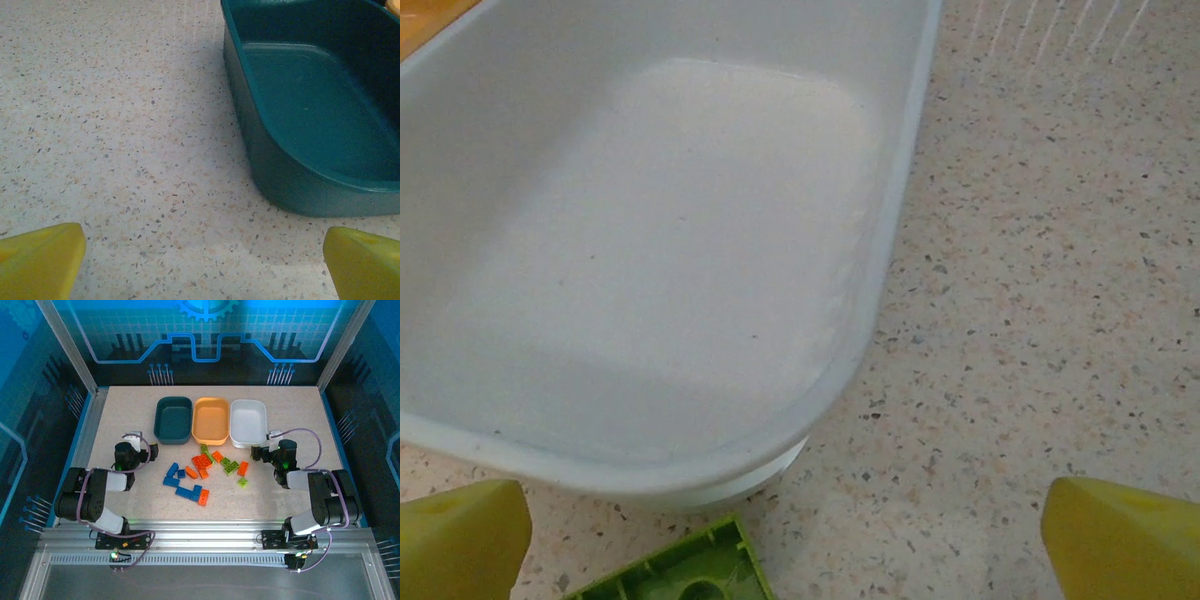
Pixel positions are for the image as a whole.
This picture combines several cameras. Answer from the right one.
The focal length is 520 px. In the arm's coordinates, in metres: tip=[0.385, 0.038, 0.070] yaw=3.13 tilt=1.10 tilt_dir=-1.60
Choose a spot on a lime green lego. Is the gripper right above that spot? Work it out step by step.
Lime green lego: at (674, 588)
Spot straight below the gripper: (778, 572)
Error right in the picture ≈ -0.026 m
Error up in the picture ≈ -0.005 m
Picture right, in the arm's axes = (cos(yaw), sin(yaw)) = (cos(3.13), sin(3.13)) = (-1.000, 0.012)
Picture up, in the arm's axes = (-sin(yaw), cos(yaw)) = (-0.012, -1.000)
Move = error right × picture right + error up × picture up = -0.026 × (-1.000, 0.012) + (-0.005) × (-0.012, -1.000) = (0.026, 0.005) m
Goal = tip + move = (0.385, 0.038) + (0.026, 0.005) = (0.411, 0.043) m
Length of the move = √(0.026² + 0.005²) = 0.026 m
Lined up (within 0.02 m)? 0.026 ≥ 0.02, so no
